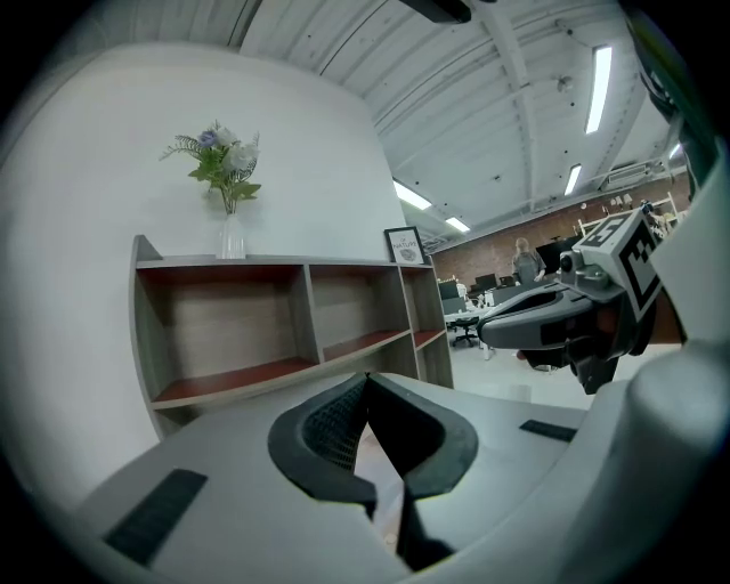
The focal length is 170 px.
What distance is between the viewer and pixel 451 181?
2.642m

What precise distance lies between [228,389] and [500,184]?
14.872ft

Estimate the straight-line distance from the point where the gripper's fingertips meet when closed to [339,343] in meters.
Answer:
0.419

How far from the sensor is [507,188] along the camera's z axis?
9.298ft

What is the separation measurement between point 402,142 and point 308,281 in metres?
2.377

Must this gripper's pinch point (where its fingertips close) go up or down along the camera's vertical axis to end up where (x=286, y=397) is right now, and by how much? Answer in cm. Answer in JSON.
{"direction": "down", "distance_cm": 21.8}

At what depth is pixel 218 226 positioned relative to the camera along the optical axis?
34.4 cm

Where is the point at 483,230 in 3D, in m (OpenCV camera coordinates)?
(3.694, -1.892, 4.669)

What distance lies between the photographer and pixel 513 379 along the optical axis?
151.4cm

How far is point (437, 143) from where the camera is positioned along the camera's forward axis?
5.778 ft

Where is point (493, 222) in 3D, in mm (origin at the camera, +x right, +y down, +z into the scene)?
(3952, -2109, 4433)

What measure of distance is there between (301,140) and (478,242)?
5913 mm

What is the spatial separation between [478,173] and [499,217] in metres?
2.745

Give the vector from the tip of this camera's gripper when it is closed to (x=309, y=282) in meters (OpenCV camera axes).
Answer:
(-0.124, -0.071, 0.237)

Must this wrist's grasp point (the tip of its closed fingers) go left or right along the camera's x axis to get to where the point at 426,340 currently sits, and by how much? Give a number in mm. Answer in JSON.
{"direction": "right", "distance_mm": 213}

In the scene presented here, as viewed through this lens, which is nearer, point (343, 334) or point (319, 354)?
point (319, 354)

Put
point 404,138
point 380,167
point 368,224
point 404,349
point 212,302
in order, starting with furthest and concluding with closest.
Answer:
point 404,138 → point 380,167 → point 368,224 → point 404,349 → point 212,302

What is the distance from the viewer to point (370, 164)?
83.2 cm

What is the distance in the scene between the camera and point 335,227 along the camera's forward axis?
0.593 m

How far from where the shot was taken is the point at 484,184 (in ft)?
8.886

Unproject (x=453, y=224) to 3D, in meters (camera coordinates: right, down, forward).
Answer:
(2.045, -1.562, 3.631)

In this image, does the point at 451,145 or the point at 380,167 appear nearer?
the point at 380,167

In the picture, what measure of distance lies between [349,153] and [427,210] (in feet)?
10.682

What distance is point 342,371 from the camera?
495 millimetres

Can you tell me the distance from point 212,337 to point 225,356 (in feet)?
0.170

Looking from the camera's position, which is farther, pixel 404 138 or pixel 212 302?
pixel 404 138

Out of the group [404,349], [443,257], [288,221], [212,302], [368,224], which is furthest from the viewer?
[443,257]
